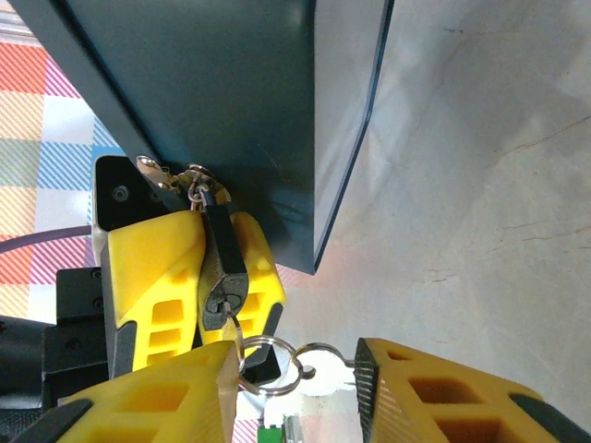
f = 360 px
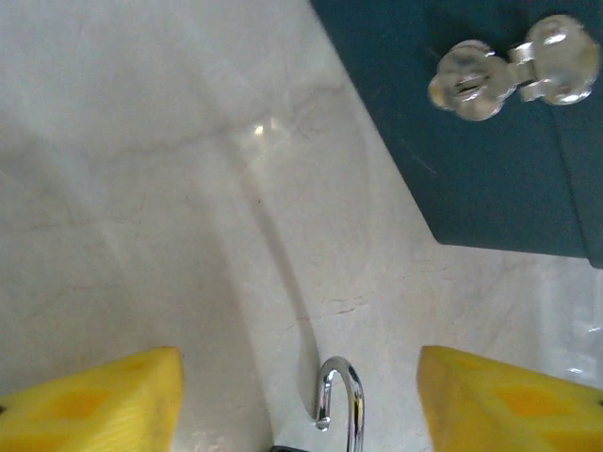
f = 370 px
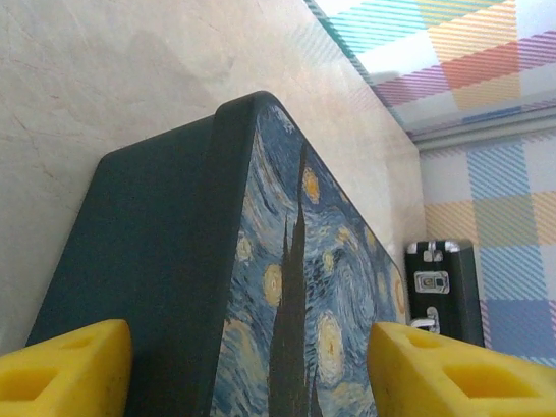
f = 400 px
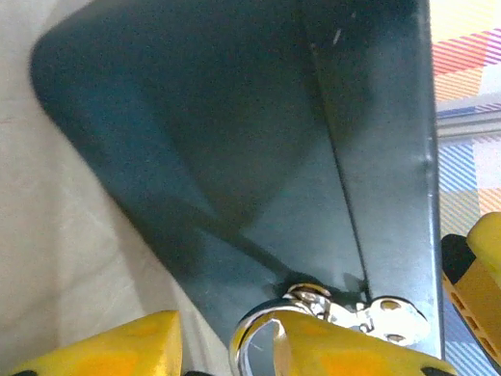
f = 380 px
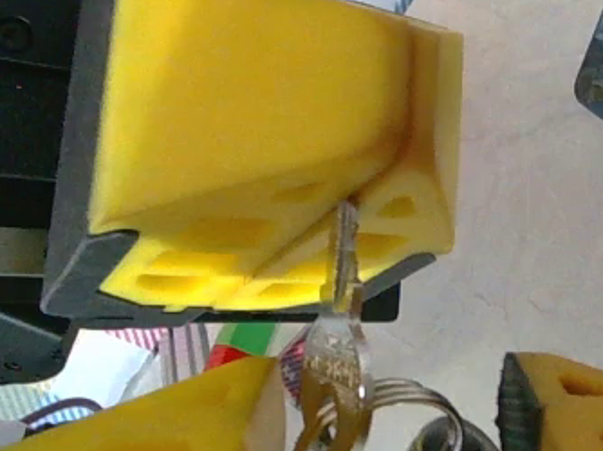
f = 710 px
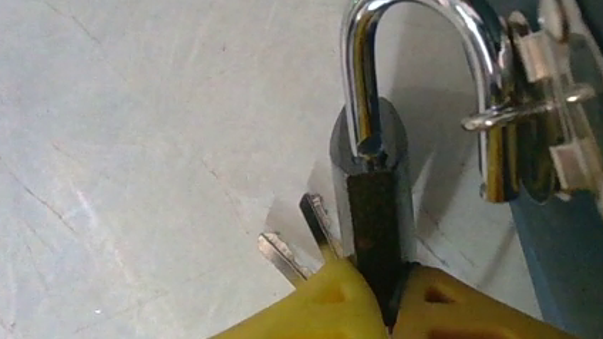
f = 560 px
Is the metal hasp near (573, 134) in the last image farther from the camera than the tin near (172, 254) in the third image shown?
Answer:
No
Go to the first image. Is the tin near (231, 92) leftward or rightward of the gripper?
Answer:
Left
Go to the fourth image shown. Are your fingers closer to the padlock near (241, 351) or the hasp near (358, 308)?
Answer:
The padlock
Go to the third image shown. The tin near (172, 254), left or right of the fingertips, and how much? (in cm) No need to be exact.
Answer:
2 cm to the left
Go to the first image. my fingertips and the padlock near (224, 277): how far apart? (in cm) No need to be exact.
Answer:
About 3 cm
